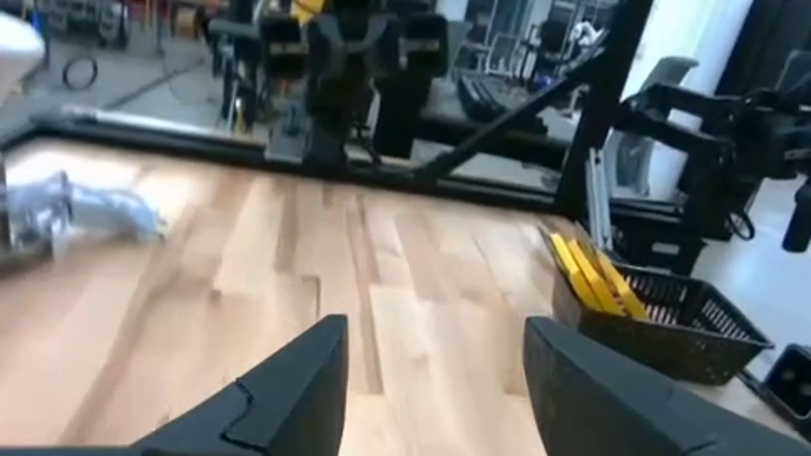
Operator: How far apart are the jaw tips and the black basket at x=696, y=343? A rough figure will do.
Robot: approx. 326 millimetres
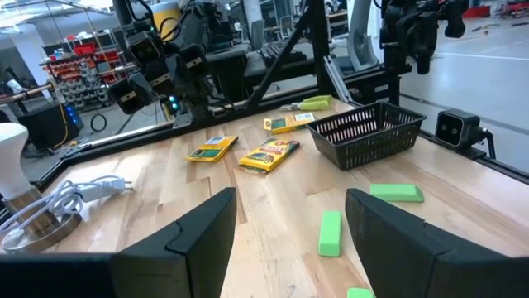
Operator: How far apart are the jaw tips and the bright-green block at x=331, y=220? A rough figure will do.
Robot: approx. 277 millimetres
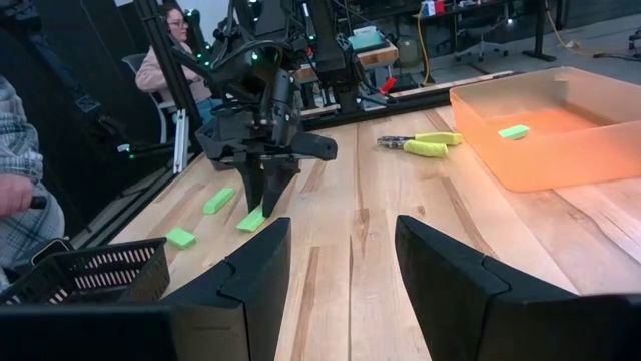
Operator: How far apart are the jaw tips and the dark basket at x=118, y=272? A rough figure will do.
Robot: approx. 360 millimetres
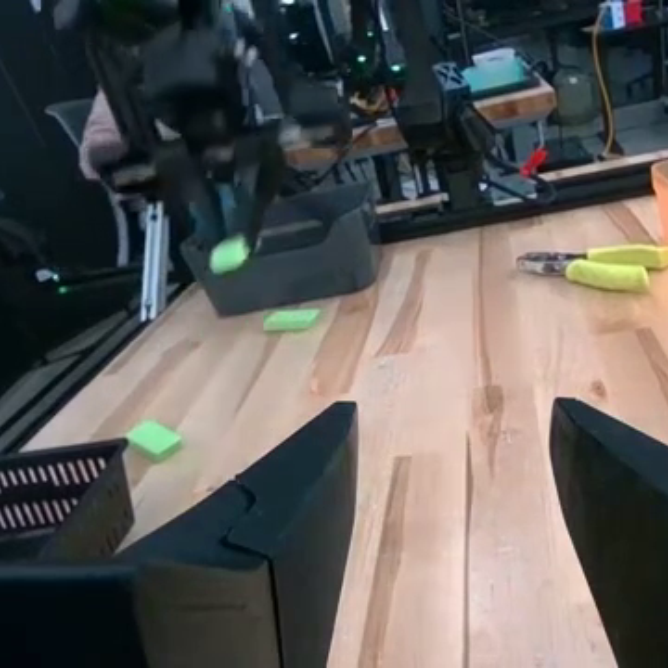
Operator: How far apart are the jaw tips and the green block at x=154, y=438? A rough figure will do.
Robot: approx. 381 millimetres
